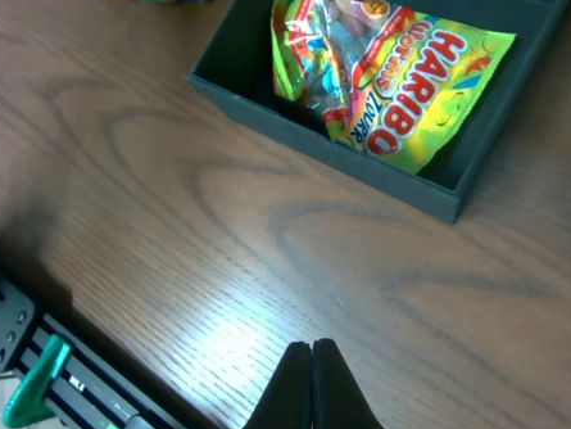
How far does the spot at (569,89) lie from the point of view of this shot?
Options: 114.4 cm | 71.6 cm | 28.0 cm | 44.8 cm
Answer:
28.0 cm
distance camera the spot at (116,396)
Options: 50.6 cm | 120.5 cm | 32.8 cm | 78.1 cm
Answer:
32.8 cm
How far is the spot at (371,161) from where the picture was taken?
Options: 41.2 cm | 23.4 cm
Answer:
23.4 cm
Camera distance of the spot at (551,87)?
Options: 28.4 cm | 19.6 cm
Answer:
28.4 cm
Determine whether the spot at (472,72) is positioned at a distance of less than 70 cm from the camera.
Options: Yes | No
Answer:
Yes
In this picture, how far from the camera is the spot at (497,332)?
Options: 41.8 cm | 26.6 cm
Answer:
26.6 cm
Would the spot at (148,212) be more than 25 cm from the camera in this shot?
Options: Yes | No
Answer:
Yes
